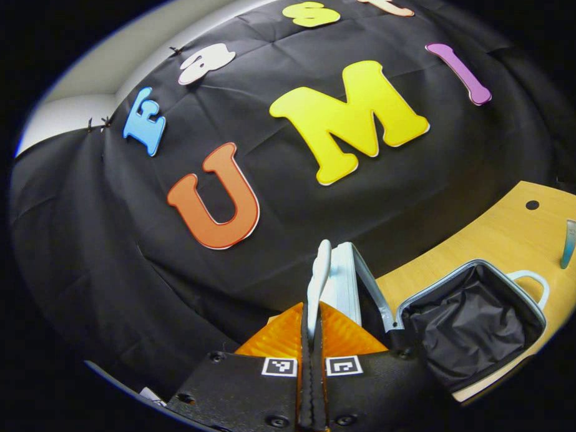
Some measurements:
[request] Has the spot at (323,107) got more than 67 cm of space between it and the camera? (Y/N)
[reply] N
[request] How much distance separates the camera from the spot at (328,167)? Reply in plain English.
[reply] The depth at the spot at (328,167) is 45.8 cm.
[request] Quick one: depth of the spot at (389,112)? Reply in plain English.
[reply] The distance between the lens and the spot at (389,112) is 38.3 cm.
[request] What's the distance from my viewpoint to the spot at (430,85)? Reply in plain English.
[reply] The spot at (430,85) lies at roughly 31.8 cm from the camera.
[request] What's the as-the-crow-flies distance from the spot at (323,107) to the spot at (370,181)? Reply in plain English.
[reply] Taking depth into account, the spot at (323,107) and the spot at (370,181) are 24.6 cm apart.
